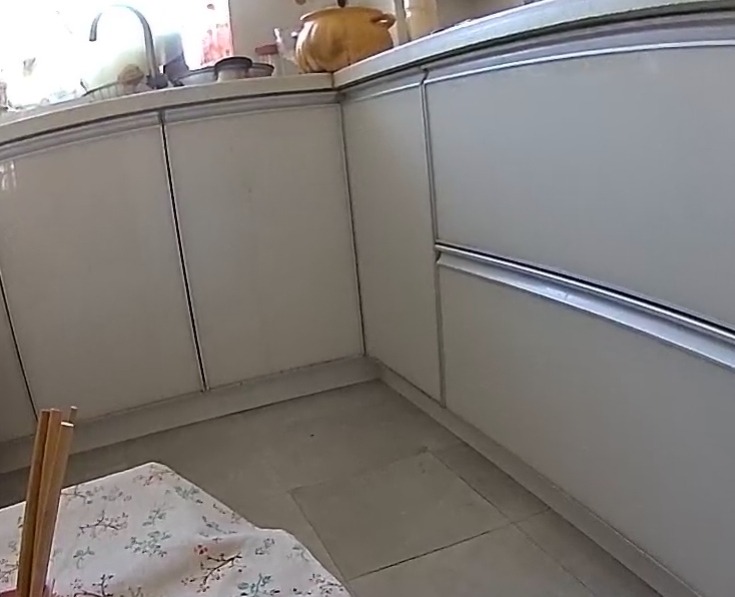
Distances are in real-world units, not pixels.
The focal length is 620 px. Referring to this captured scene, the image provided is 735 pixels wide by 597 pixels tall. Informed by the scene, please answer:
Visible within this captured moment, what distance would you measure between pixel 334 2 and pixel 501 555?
1728 millimetres

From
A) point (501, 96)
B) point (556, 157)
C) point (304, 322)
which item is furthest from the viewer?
point (304, 322)

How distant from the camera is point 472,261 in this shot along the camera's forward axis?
102.5cm

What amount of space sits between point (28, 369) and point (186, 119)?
0.646 metres

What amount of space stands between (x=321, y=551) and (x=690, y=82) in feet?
2.759

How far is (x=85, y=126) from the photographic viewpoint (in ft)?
3.902

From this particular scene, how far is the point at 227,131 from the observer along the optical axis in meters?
1.314

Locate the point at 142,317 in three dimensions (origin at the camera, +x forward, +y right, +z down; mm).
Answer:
(1316, -497, 27)

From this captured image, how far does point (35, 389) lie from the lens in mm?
1239

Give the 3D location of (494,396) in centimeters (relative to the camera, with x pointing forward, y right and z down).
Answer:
(102.9, 21.6, 16.1)

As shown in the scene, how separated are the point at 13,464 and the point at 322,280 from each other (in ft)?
2.823

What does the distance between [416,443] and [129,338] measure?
673mm

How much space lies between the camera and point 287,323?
146.0 cm

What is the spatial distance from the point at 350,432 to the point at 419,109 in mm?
694

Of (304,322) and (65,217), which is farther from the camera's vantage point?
(304,322)

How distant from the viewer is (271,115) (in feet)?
4.418

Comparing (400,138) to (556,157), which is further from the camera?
(400,138)

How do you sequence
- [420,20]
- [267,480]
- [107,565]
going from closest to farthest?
[107,565]
[267,480]
[420,20]

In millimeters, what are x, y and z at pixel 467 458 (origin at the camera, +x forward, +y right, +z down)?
(1171, 197, 308)

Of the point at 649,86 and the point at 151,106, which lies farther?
the point at 151,106

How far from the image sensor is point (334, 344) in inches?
59.96

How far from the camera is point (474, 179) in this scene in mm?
977

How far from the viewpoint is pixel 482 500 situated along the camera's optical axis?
102.4 cm
